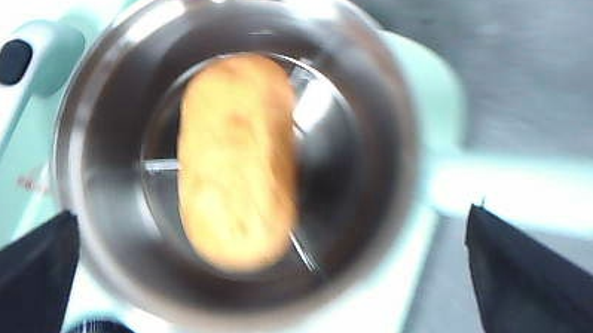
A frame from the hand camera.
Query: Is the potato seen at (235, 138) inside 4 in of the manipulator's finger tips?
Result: No.
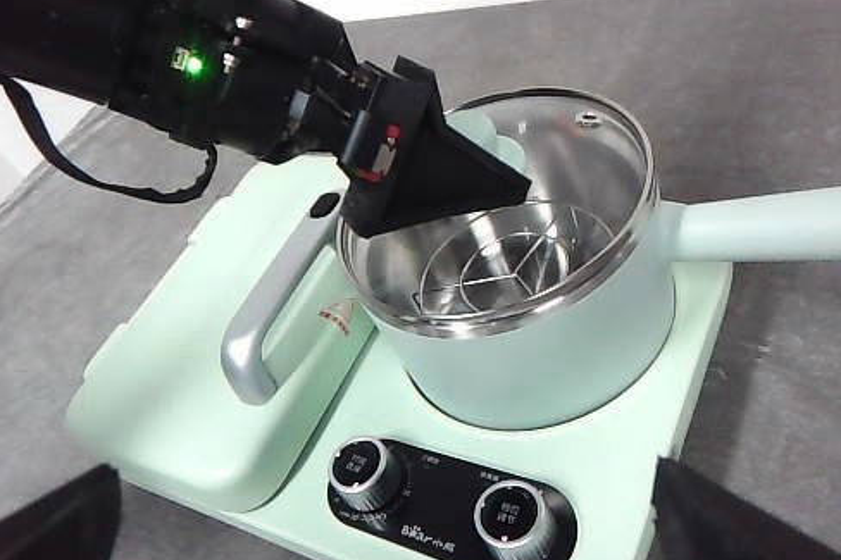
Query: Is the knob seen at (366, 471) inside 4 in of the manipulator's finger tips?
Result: No.
